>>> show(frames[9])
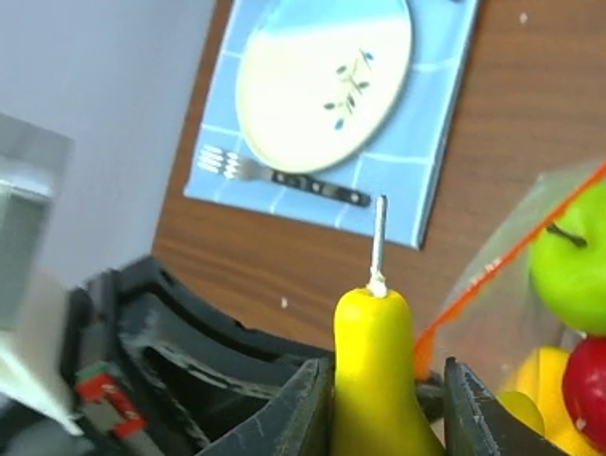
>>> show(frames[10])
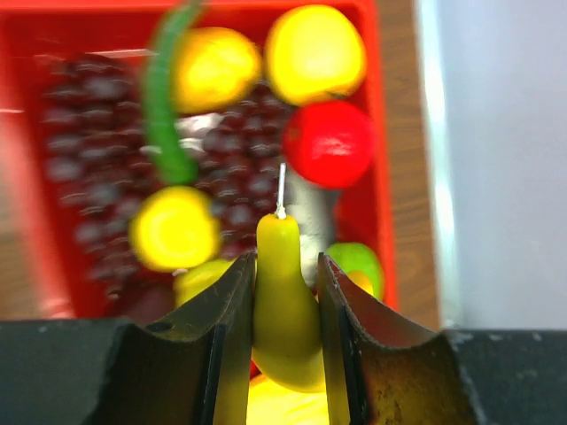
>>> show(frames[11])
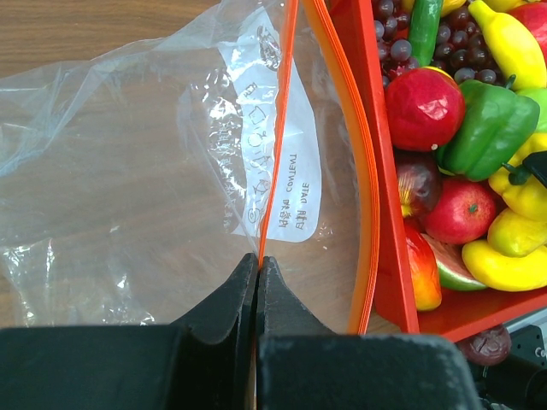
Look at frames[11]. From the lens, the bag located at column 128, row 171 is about 30.3 cm away.
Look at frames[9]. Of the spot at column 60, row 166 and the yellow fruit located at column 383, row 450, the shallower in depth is the yellow fruit located at column 383, row 450.
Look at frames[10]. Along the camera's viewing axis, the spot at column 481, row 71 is 39.6 cm out.
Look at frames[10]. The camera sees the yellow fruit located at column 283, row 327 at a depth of 12.4 cm.
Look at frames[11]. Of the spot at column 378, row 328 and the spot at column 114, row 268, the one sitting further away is the spot at column 378, row 328.
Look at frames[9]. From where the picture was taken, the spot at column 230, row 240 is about 67.2 cm away.
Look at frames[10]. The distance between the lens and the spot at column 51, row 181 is 26.1 cm.
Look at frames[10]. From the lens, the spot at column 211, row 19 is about 26.9 cm away.
